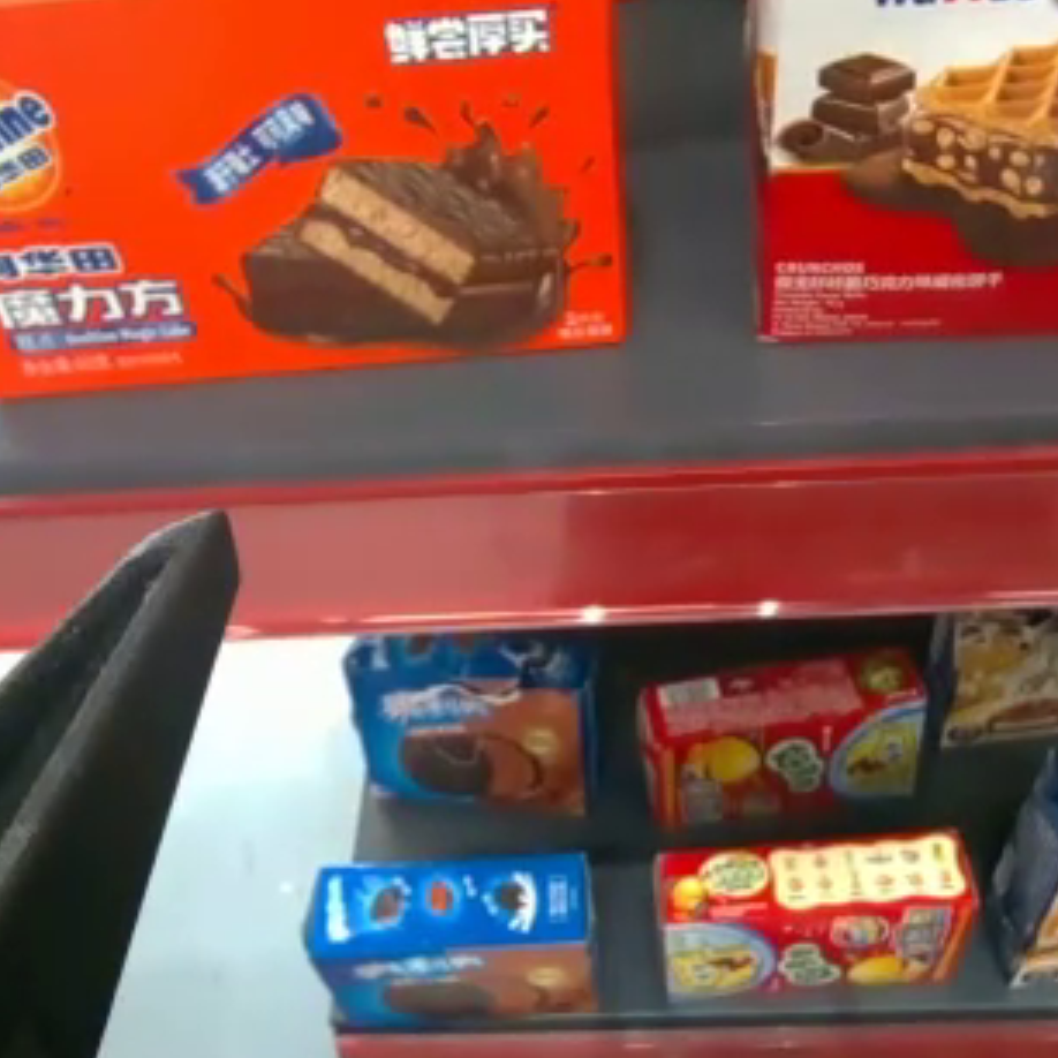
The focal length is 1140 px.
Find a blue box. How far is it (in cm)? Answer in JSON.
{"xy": [451, 942], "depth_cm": 50.2}
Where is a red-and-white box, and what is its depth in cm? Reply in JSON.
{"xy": [987, 115], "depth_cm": 23.6}
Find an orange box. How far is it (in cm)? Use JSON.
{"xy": [817, 911], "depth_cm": 50.2}
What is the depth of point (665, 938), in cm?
50.8
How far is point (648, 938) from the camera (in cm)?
56.3
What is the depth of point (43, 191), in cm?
24.4
